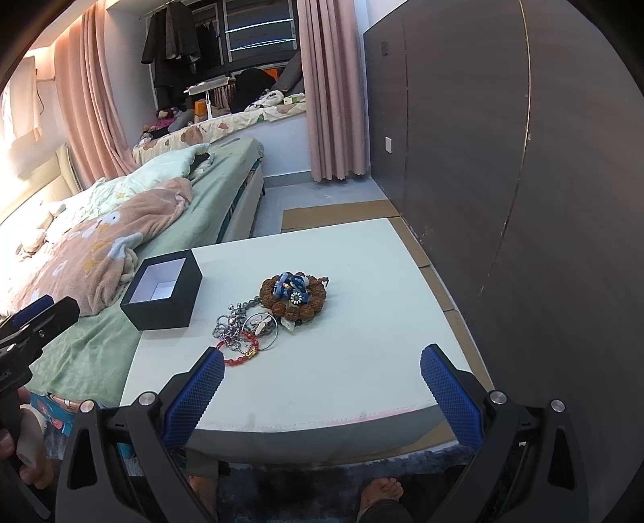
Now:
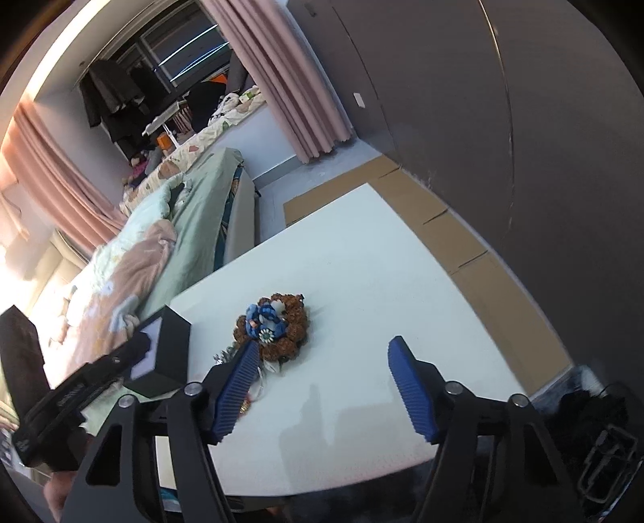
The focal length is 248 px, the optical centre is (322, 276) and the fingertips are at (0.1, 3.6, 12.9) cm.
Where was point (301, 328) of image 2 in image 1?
[321, 302]
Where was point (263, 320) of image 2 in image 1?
[293, 286]
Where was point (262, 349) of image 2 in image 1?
[285, 309]
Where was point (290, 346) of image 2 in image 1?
[311, 311]
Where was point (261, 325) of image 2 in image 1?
[294, 289]
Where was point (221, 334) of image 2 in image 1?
[232, 293]
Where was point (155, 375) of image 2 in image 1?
[167, 304]
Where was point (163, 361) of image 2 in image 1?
[178, 295]
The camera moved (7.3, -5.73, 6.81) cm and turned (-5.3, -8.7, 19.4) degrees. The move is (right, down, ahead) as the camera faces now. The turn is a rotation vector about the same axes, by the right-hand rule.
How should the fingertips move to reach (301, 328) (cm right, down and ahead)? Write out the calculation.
Same point in image 1: (321, 302)
Lens distortion: small
With the camera's turn undone = (321, 302) rotated by (5.3, 8.7, -19.4) degrees = (363, 272)
Disparity in x = 363 − 301 = 62 px
Pixels from centre = 363 − 322 = 41 px
Depth = (focal length × move right − pixels from centre × move ahead) ÷ disparity = (248 × 7.3 − 41 × 6.81) ÷ 62 = (1810.4 − 279.21) ÷ 62 = 1531.19 ÷ 62 = 24.7 cm
Right of the camera = (x − centre x) × depth ÷ focal length = (301 − 322) × 24.7 ÷ 248 = -2.1 cm
Down from the camera = (y − centre y) × depth ÷ focal length = (328 − 276) × 24.7 ÷ 248 = 5.2 cm
From the fingertips = (right, down, depth) − fingertips = (-2.1, 5.2, 24.7) − (0.1, 3.6, 12.9) = (-2.2, 1.6, 11.8) cm
Between the fingers? no
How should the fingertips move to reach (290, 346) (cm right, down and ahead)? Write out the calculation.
Same point in image 1: (311, 311)
Lens distortion: small
With the camera's turn undone = (311, 311) rotated by (5.3, 8.7, -19.4) degrees = (356, 284)
Disparity in x = 356 − 290 = 66 px
Pixels from centre = 356 − 322 = 34 px
Depth = (focal length × move right − pixels from centre × move ahead) ÷ disparity = (248 × 7.3 − 34 × 6.81) ÷ 66 = (1810.4 − 231.54) ÷ 66 = 1578.86 ÷ 66 = 23.9 cm
Right of the camera ≈ -3.1 cm
Down from the camera ≈ 7.0 cm
From the fingertips = (right, down, depth) − fingertips = (-3.1, 7.0, 23.9) − (0.1, 3.6, 12.9) = (-3.2, 3.4, 11.0) cm
Between the fingers? no
